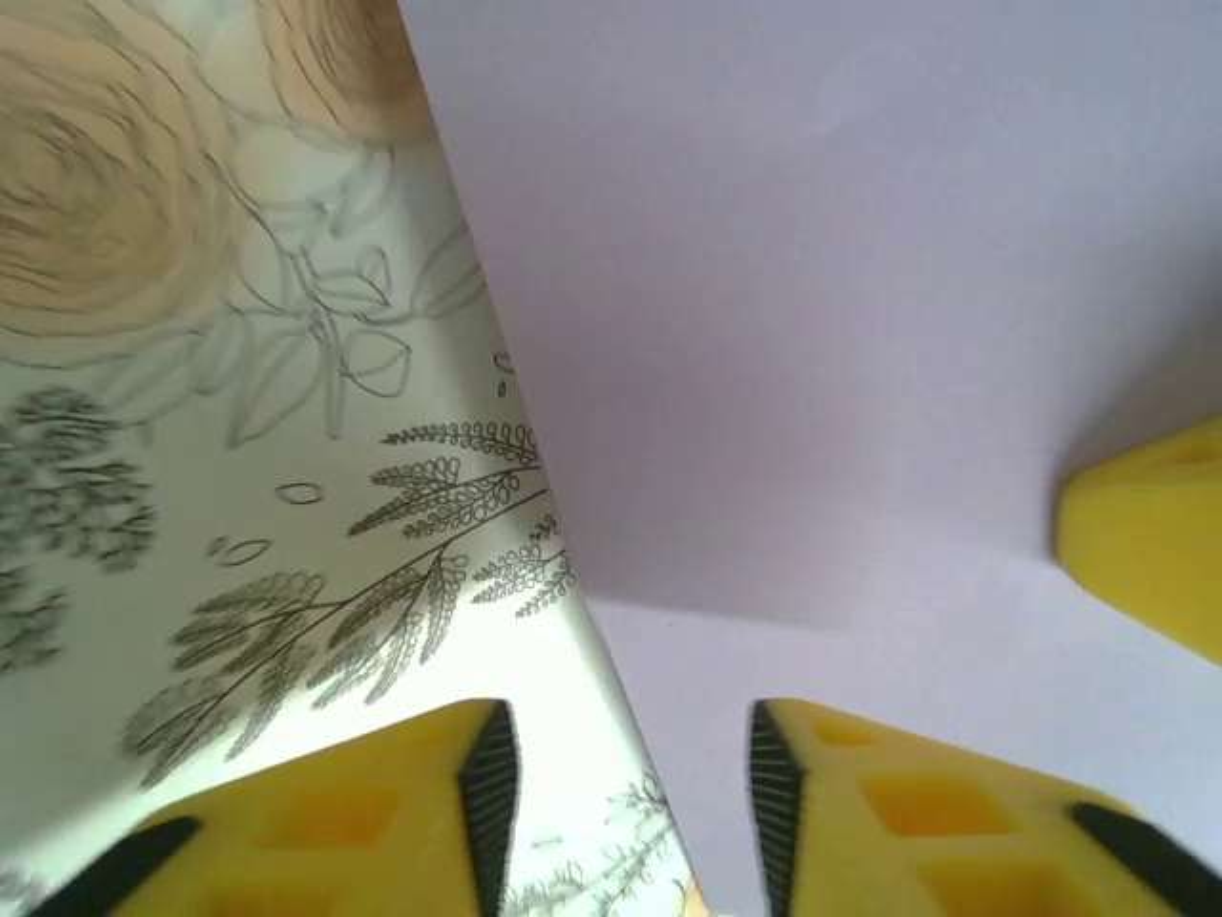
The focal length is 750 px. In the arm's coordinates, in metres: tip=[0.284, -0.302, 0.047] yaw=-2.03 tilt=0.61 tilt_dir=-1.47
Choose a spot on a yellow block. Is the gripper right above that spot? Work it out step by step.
Yellow block: pixel (1138, 520)
Spot straight below the gripper: (528, 647)
Offset right in the picture ≈ 0.049 m
Offset up in the picture ≈ 0.027 m
Picture right, in the arm's axes = (cos(yaw), sin(yaw)) = (cos(-2.03), sin(-2.03)) = (-0.443, -0.896)
Picture up, in the arm's axes = (-sin(yaw), cos(yaw)) = (0.896, -0.443)
Move = offset right × picture right + offset up × picture up = 0.049 × (-0.443, -0.896) + 0.027 × (0.896, -0.443) = (0.002, -0.056) m
Goal = tip + move = (0.284, -0.302) + (0.002, -0.056) = (0.286, -0.358) m
Length of the move = √(0.002² + (-0.056)²) = 0.056 m
Lined up (within 0.02 m)? 0.056 ≥ 0.02, so no
